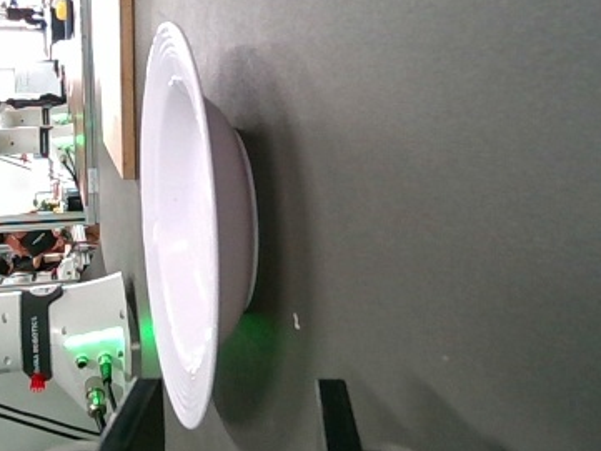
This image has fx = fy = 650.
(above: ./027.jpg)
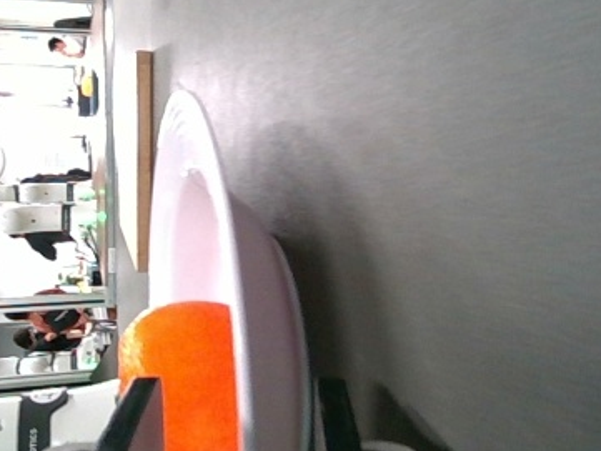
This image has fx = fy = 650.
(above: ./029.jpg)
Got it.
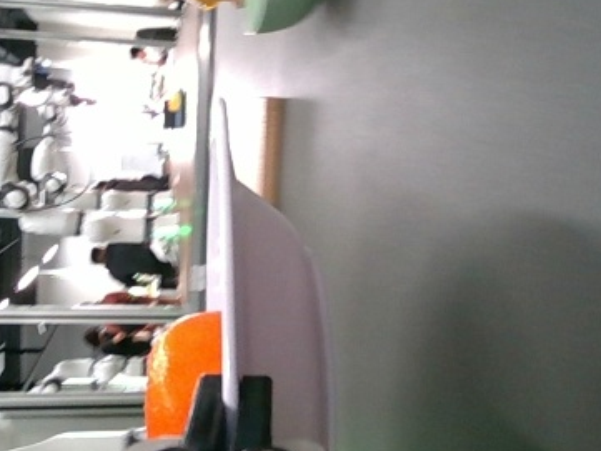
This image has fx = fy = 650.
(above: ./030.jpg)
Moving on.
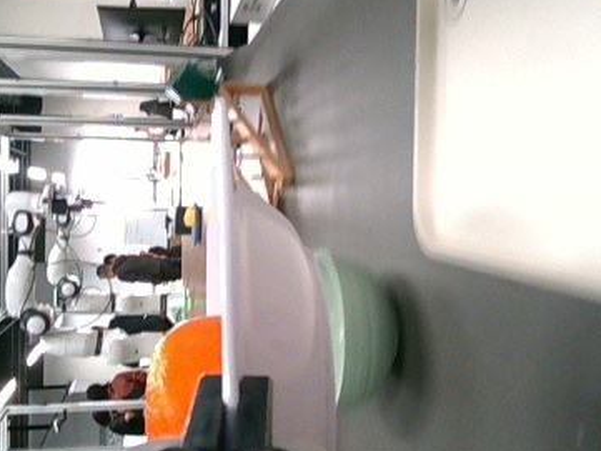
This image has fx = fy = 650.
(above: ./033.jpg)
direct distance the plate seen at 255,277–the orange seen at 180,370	4.4cm.
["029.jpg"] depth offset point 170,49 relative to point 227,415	31.3cm.
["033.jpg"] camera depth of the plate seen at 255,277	18.4cm.
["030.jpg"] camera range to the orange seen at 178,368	20.7cm.
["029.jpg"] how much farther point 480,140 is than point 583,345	2.3cm.
